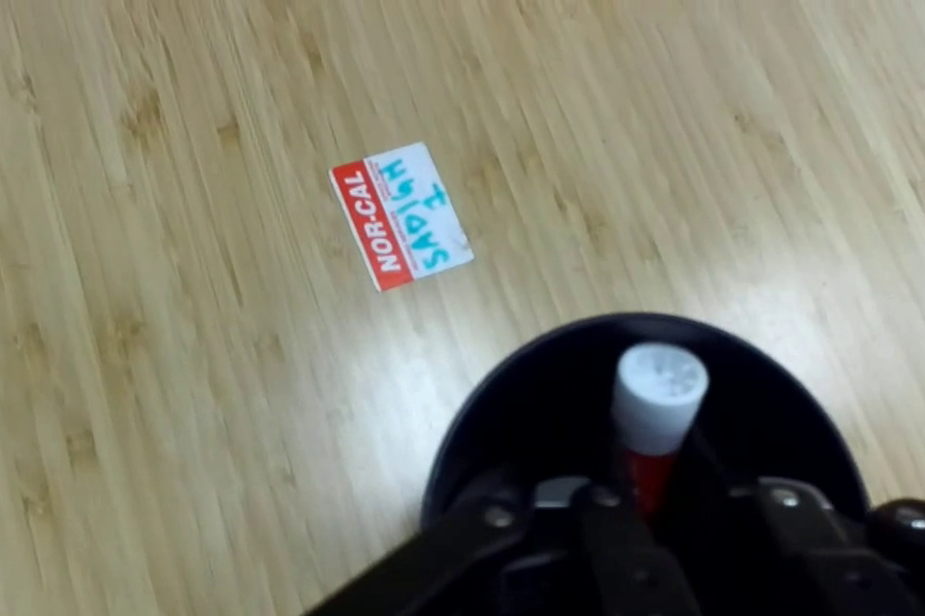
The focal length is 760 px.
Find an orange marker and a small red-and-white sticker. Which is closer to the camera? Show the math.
Orange marker: at (656, 428), depth ≈ 15.2 cm
Small red-and-white sticker: at (401, 217), depth ≈ 27.4 cm
Depths: 15.2 < 27.4
Closer to the camera: orange marker
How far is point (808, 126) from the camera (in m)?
0.311
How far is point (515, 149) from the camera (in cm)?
28.9
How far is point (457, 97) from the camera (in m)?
0.290
